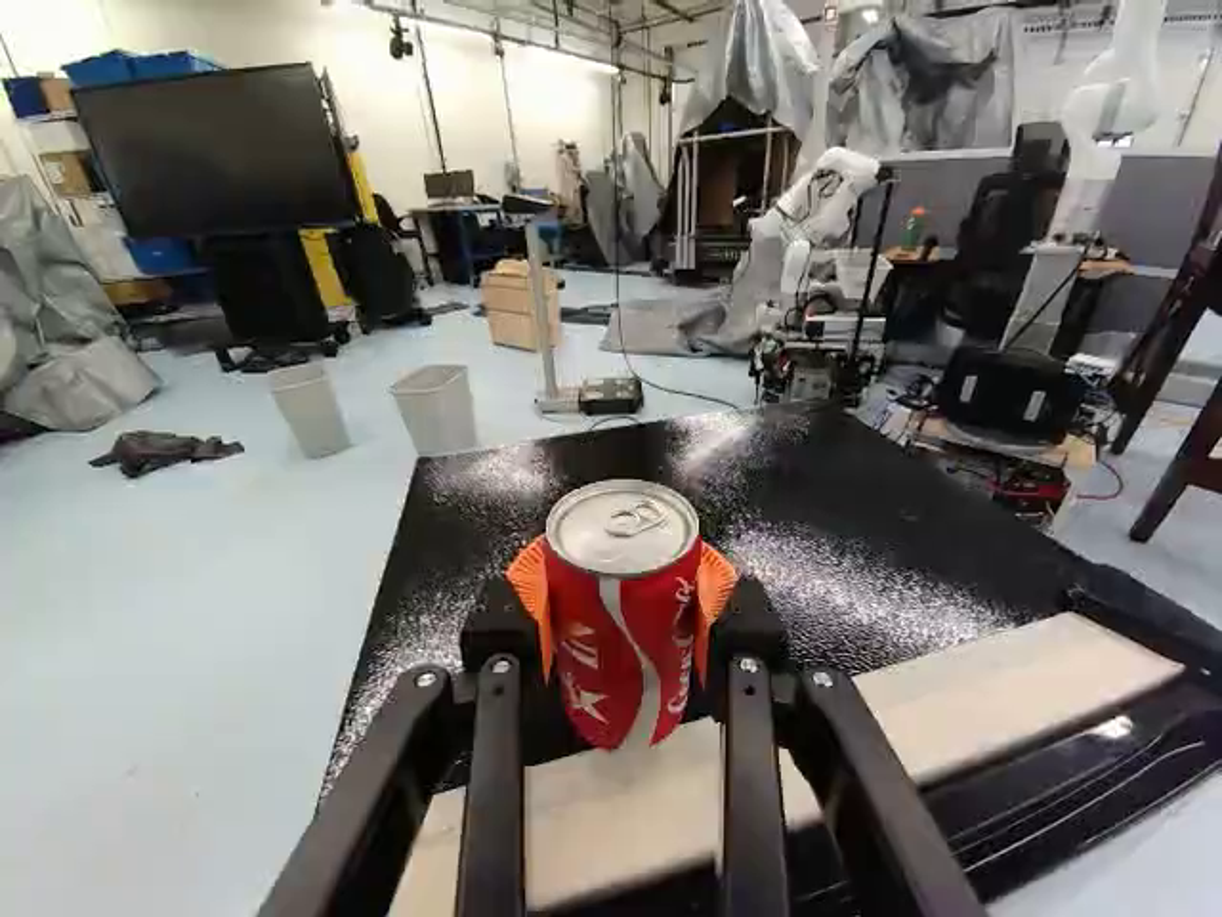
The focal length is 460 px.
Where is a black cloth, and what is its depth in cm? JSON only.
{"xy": [163, 453], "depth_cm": 219.5}
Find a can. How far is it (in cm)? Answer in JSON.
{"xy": [625, 612], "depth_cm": 15.4}
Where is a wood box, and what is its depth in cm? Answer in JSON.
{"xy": [520, 308], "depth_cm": 347.5}
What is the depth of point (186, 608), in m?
1.39
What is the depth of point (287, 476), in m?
2.08
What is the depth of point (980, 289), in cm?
204.0
